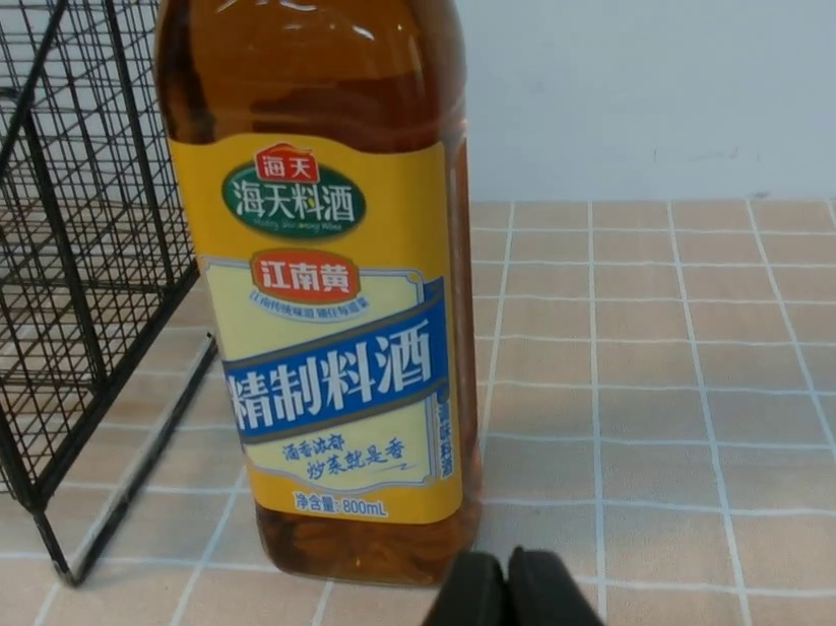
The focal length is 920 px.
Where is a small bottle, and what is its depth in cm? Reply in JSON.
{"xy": [309, 84], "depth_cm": 22.6}
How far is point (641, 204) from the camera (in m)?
0.59
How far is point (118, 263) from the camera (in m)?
0.50
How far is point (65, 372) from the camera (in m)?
0.42
